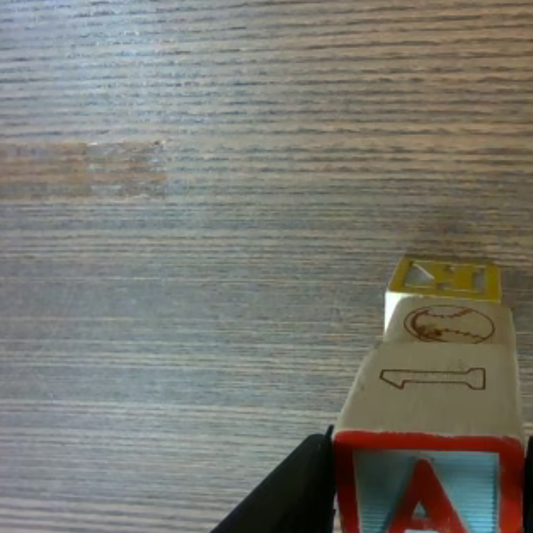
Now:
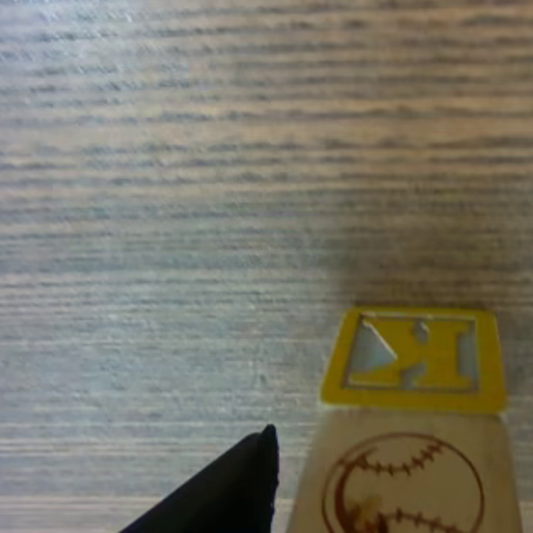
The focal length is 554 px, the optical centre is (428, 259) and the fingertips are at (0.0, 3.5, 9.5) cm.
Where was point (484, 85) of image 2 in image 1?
[489, 117]
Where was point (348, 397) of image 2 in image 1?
[406, 290]
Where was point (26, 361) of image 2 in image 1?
[180, 293]
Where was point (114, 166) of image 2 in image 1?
[264, 160]
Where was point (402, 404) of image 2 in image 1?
[433, 293]
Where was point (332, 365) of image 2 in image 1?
[394, 279]
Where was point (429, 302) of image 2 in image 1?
[452, 256]
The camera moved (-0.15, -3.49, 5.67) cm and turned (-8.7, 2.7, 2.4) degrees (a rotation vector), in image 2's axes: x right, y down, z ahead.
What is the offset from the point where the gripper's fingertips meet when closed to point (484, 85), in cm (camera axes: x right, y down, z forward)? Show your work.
In image 1: (489, 117)
Lens distortion: small
With the camera's turn undone = (489, 117) rotated by (8.7, -2.7, -2.4) degrees = (457, 22)
Shift in y = 22 - 85 = -63 px
Pixels from centre = 22 - 259 = -237 px
Depth = (focal length * move down - pixels from centre * move ahead) / shift = (554 * (-3.49) - (-237) * 5.67) / (-63) = (-1933.46 - (-1343.79)) / (-63) = -589.67 / (-63) = 9.4 cm
Right of the camera = (x - centre x) * depth / focal length = (484 - 428) * 9.4 / 554 = 1.0 cm
Down from the camera = (y - centre y) * depth / focal length = (85 - 259) * 9.4 / 554 = -3.0 cm
Offset = (right, down, depth) - fingertips = (1.0, -3.0, 9.4) - (0.0, 3.5, 9.5) = (1.0, -6.5, -0.1) cm
Would the fingertips close on that exact spot? no
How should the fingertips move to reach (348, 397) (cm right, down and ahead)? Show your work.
In image 1: (406, 290)
Lens distortion: small
With the camera's turn undone = (406, 290) rotated by (8.7, -2.7, -2.4) degrees = (379, 207)
Shift in y = 207 - 397 = -190 px
Pixels from centre = 207 - 259 = -52 px
Depth = (focal length * move down - pixels from centre * move ahead) / shift = (554 * (-3.49) - (-52) * 5.67) / (-190) = (-1933.46 - (-294.84)) / (-190) = -1638.62 / (-190) = 8.6 cm
Right of the camera = (x - centre x) * depth / focal length = (348 - 428) * 8.6 / 554 = -1.2 cm
Down from the camera = (y - centre y) * depth / focal length = (397 - 259) * 8.6 / 554 = 2.1 cm
Offset = (right, down, depth) - fingertips = (-1.2, 2.1, 8.6) - (0.0, 3.5, 9.5) = (-1.2, -1.4, -0.9) cm
Would the fingertips close on that exact spot? maybe
